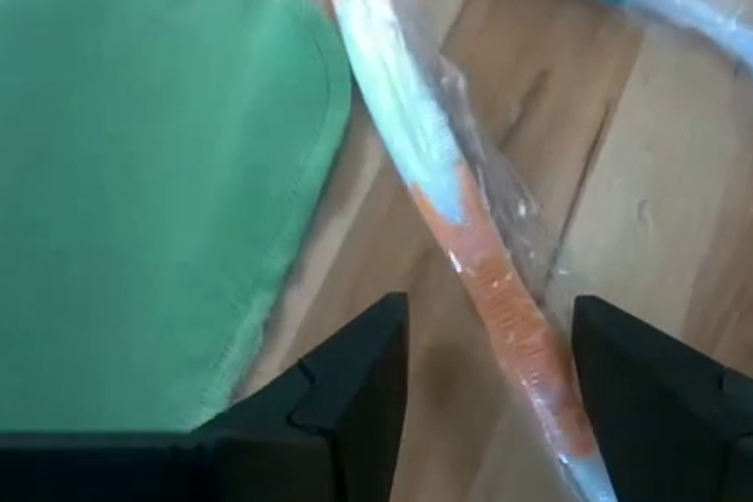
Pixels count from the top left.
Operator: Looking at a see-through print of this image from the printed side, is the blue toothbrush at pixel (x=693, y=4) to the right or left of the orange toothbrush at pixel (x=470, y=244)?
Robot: right
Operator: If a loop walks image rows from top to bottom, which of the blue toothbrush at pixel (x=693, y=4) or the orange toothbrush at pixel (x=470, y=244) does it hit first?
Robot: the blue toothbrush
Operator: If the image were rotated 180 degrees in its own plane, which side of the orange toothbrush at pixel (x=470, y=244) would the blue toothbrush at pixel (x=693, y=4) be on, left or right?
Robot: left
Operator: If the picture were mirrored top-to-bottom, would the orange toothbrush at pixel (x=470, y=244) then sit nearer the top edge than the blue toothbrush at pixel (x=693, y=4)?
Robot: yes
